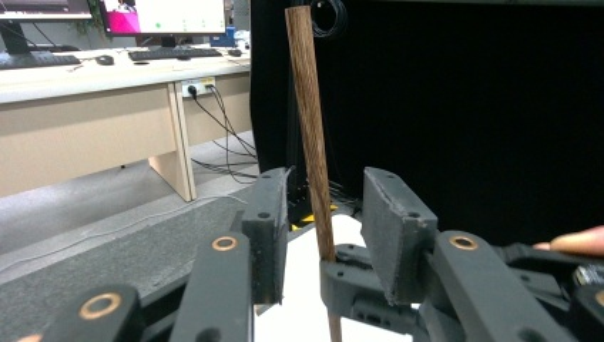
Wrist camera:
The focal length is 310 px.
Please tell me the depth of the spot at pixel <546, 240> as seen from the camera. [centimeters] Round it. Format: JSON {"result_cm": 97}
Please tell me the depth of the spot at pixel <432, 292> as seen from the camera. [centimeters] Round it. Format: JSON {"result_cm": 7}
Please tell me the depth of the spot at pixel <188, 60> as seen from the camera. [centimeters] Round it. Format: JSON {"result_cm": 151}
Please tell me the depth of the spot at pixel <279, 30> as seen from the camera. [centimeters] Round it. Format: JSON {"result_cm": 132}
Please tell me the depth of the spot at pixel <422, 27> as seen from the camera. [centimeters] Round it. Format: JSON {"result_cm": 103}
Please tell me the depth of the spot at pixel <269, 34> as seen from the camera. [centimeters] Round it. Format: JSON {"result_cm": 132}
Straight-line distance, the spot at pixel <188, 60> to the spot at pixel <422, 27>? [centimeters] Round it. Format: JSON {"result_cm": 107}
